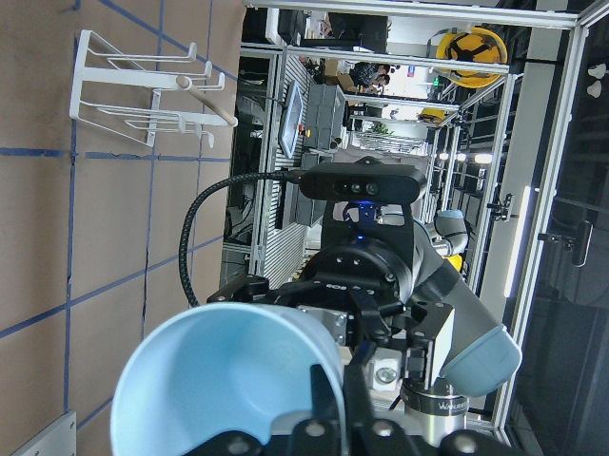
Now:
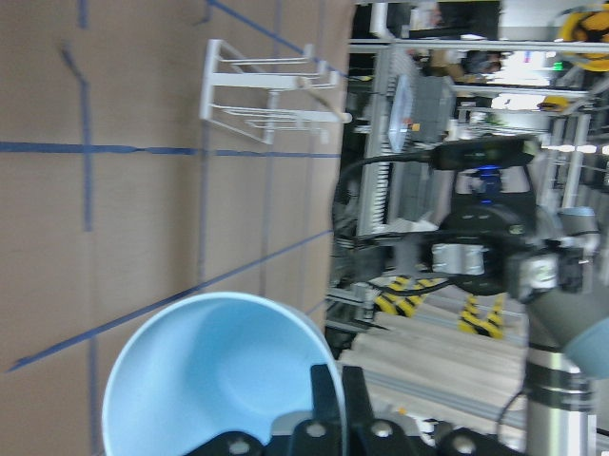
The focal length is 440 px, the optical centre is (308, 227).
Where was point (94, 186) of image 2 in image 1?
out of view
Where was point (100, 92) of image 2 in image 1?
out of view
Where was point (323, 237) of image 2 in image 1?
[215, 244]
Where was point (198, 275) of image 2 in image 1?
[66, 291]
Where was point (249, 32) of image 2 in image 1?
[128, 26]
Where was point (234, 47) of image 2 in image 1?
[108, 41]
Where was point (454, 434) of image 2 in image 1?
on the gripper
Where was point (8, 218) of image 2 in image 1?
out of view
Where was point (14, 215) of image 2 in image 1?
out of view
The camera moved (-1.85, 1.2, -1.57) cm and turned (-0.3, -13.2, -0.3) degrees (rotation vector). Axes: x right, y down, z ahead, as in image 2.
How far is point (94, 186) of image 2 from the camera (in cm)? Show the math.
Same point in image 1: out of view, so can't triangulate
Depth by eye ~ 54.7 cm
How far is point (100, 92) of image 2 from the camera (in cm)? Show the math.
Same point in image 1: out of view, so can't triangulate
Depth by eye ~ 53.2 cm
